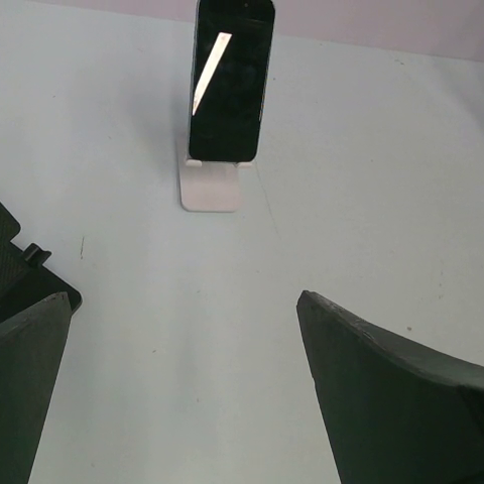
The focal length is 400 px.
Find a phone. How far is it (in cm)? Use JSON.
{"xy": [235, 29], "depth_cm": 34.8}
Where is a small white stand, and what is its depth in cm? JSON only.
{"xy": [210, 187], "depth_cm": 44.1}
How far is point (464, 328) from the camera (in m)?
0.41
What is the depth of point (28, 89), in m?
0.48
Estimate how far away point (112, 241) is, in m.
0.40
